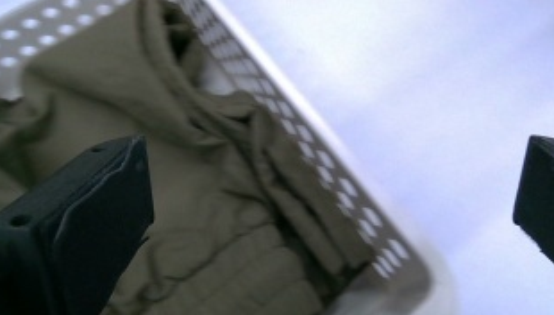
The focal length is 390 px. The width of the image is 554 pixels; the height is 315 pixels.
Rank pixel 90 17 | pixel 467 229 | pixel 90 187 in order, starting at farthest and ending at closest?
1. pixel 90 17
2. pixel 467 229
3. pixel 90 187

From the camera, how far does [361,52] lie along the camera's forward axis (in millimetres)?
262

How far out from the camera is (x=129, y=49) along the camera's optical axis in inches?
9.92

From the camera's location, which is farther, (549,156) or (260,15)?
(260,15)

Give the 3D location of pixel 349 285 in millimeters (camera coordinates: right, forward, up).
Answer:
(38, 204, -67)

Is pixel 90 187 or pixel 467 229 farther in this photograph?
pixel 467 229

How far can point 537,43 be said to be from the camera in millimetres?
244

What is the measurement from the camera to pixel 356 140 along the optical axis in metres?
0.237

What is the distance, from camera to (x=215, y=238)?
0.731 feet

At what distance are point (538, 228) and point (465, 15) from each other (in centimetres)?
22.7

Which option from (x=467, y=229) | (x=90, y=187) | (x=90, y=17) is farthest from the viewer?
(x=90, y=17)

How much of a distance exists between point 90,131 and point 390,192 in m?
0.194

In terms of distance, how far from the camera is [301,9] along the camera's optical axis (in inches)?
11.25

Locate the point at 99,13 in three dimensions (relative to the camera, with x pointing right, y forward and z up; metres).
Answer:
(-0.130, 0.287, 0.106)

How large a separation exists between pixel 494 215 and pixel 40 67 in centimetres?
29.6

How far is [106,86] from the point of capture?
249 millimetres

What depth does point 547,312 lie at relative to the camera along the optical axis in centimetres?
18.4

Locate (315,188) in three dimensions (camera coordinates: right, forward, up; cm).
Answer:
(2.2, 21.4, -1.7)

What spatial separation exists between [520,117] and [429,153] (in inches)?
2.44

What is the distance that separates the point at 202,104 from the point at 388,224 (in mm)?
143

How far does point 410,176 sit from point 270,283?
99 millimetres

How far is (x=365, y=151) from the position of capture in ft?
0.764
